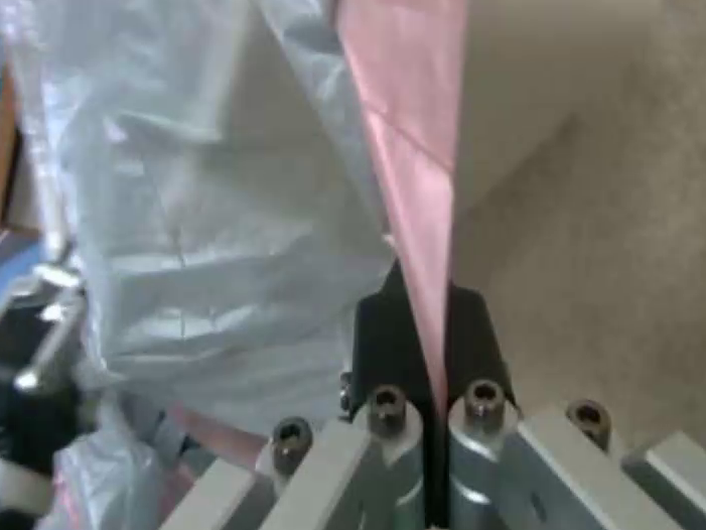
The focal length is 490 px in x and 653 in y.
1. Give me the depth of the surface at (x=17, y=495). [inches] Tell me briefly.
Depth: 9.3 in.
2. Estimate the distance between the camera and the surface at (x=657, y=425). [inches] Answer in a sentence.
The surface at (x=657, y=425) sits about 14.1 in away.
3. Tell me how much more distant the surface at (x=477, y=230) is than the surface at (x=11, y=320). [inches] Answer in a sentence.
I'd say 11.6 in.
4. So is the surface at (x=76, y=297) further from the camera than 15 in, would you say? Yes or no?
no
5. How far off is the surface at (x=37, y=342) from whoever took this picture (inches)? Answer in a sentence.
The depth is 9.3 in.
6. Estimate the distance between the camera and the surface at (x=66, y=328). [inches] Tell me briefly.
Maybe 9.7 in.
